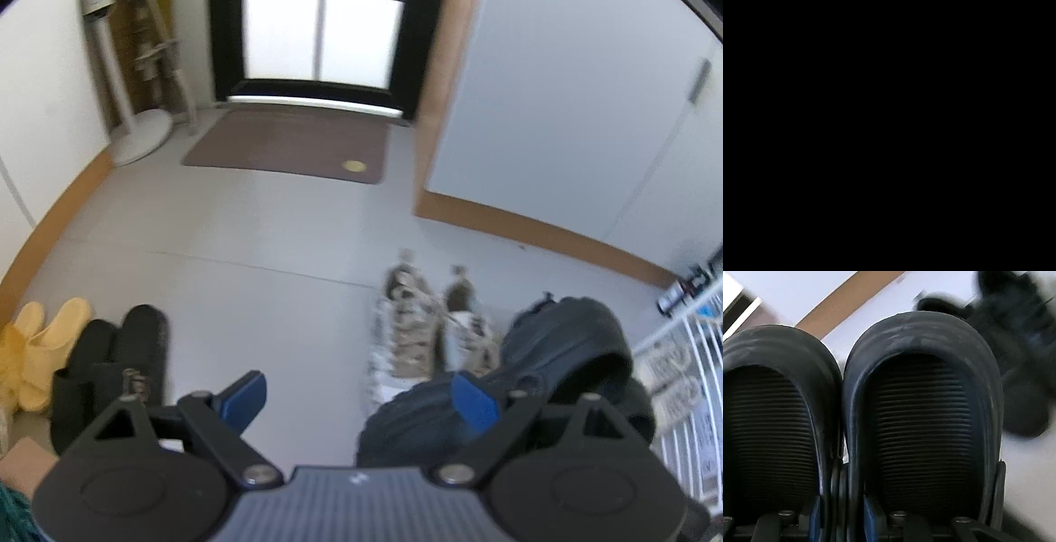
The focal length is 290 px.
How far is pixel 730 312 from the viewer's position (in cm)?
100.2

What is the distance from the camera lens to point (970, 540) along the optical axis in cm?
7.6

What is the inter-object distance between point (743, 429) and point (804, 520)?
2.41 inches

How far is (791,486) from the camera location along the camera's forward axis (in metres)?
0.13

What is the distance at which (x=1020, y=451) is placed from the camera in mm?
380

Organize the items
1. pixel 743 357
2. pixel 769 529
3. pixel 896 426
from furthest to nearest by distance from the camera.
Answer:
1. pixel 896 426
2. pixel 743 357
3. pixel 769 529

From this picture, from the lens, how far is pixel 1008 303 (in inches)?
14.47

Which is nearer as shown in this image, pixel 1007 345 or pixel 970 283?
pixel 1007 345

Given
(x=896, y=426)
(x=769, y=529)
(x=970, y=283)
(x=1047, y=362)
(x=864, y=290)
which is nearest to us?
(x=769, y=529)

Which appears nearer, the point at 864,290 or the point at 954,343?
the point at 954,343

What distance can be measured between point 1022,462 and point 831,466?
33.1 cm

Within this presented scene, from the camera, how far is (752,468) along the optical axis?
0.13 meters

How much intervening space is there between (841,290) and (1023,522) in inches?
23.70

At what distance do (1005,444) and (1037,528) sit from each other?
0.420 ft

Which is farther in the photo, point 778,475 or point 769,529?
point 778,475

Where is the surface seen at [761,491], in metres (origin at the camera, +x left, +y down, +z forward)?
(0.064, 0.043, 0.132)

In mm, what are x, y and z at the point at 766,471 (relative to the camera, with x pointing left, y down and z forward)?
(60, 32, 132)

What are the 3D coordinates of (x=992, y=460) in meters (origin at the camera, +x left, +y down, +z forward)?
(-0.045, 0.022, 0.119)

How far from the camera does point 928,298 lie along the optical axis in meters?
0.46

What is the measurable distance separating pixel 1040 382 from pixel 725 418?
1.275ft

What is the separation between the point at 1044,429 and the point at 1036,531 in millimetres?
134

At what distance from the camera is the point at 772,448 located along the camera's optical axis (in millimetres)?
128

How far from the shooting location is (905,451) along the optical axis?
5.04 inches
